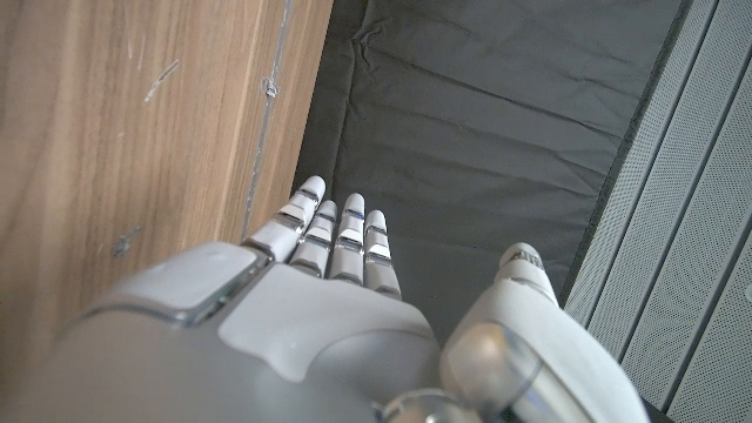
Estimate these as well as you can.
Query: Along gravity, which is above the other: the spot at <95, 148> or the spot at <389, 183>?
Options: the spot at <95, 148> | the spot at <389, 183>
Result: the spot at <389, 183>
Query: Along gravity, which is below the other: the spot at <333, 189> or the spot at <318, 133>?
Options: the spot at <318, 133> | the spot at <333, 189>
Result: the spot at <318, 133>
